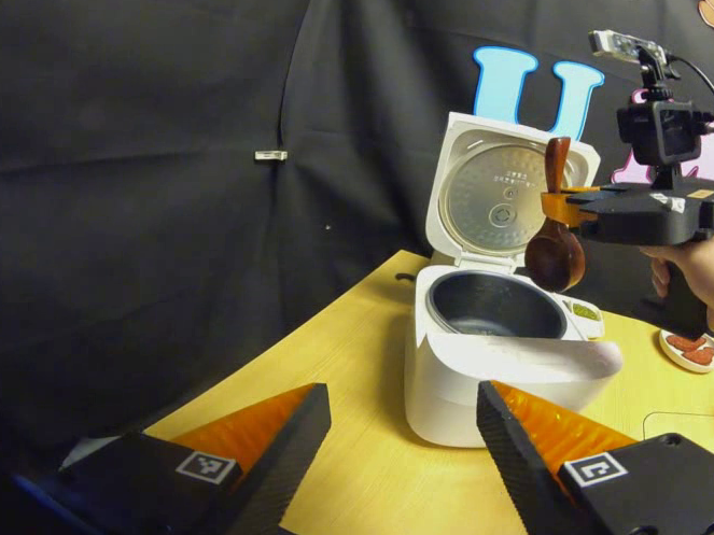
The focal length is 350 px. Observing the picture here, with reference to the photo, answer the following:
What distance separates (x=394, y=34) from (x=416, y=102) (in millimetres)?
233

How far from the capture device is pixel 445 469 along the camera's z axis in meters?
0.33

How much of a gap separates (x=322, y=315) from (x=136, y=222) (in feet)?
1.57

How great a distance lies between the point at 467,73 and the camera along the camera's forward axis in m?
0.69

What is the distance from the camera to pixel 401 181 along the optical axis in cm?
88.9

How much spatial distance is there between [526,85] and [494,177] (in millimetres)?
444

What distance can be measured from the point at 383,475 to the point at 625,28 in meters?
1.12

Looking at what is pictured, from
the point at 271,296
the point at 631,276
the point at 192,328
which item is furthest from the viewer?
the point at 271,296

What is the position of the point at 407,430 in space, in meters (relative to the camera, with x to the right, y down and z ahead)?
(0.056, 0.234, 0.388)

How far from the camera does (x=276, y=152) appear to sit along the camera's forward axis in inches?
35.44

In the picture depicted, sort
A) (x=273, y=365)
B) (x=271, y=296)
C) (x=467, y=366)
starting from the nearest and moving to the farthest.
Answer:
(x=467, y=366) < (x=273, y=365) < (x=271, y=296)

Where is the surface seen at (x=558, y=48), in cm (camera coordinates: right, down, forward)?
(46.9, -59.2, 56.1)

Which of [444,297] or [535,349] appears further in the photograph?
[444,297]

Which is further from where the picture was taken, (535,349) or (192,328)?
(192,328)

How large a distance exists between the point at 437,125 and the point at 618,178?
49.2 centimetres

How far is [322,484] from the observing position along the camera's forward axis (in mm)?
297

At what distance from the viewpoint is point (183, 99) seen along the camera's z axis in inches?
24.10

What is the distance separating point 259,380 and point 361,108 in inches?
30.94

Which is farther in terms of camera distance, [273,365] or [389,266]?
[389,266]

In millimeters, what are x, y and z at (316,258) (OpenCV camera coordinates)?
(-129, -29, 1069)

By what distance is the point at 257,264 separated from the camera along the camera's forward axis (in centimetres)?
103.3

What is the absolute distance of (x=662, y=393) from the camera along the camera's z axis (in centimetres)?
40.3

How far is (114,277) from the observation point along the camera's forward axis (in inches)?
25.42
